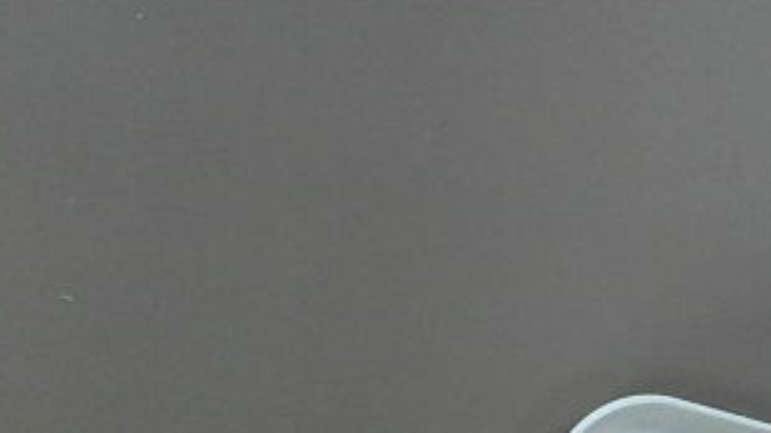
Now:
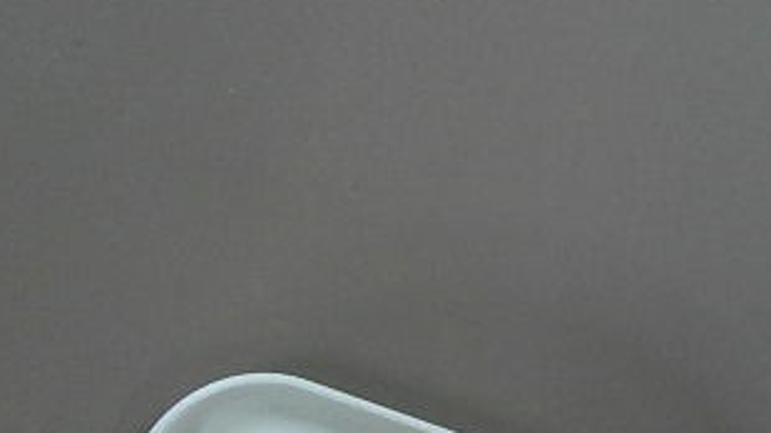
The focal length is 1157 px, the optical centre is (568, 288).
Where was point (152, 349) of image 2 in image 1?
[536, 381]
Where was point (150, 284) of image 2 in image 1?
[527, 326]
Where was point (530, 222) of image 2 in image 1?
out of view
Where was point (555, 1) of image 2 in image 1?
out of view
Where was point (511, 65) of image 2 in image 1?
out of view
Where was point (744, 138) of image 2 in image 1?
out of view
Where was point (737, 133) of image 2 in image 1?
out of view
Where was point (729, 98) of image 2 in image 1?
out of view
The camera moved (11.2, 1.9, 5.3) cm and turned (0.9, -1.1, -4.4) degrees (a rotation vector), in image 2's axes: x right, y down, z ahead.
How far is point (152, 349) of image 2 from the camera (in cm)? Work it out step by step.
Same point in image 1: (536, 381)
Lens distortion: small
Without the rotation = (536, 381) rotated by (-0.9, 1.1, 4.4) degrees = (550, 397)
Shift in x = 550 - 152 = 398 px
Pixels from centre = 550 - 568 = -18 px
Depth = (focal length * move right - pixels from centre * move ahead) / shift = (1157 * 11.2 - (-18) * 5.3) / 398 = (12958.4 - (-95.4)) / 398 = 13053.8 / 398 = 32.8 cm
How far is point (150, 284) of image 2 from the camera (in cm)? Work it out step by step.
Same point in image 1: (527, 326)
Lens distortion: small
Without the rotation = (527, 326) rotated by (-0.9, 1.1, 4.4) degrees = (546, 342)
Shift in x = 546 - 150 = 396 px
Pixels from centre = 546 - 568 = -22 px
Depth = (focal length * move right - pixels from centre * move ahead) / shift = (1157 * 11.2 - (-22) * 5.3) / 396 = (12958.4 - (-116.6)) / 396 = 13075 / 396 = 33.0 cm
